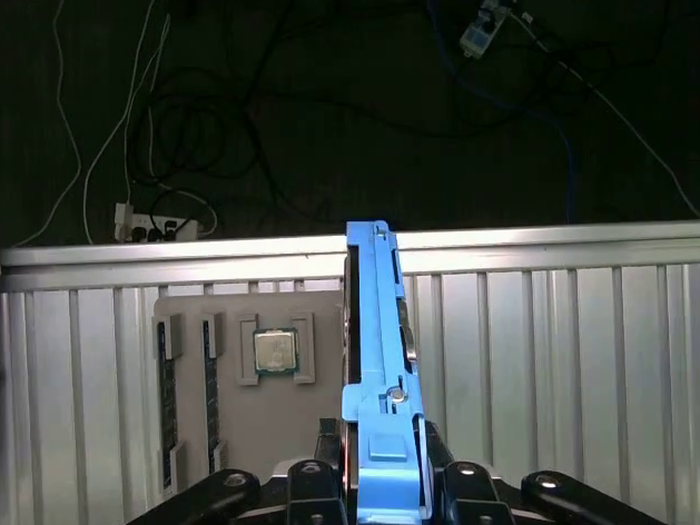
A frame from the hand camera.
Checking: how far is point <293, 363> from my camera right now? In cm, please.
About 36.5 cm
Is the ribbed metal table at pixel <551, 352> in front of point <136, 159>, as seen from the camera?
Yes
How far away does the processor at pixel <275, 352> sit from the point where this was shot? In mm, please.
About 365 mm
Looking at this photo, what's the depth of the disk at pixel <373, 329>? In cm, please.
About 15.4 cm
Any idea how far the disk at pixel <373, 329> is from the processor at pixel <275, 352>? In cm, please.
About 22.8 cm
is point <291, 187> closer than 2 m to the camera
Yes
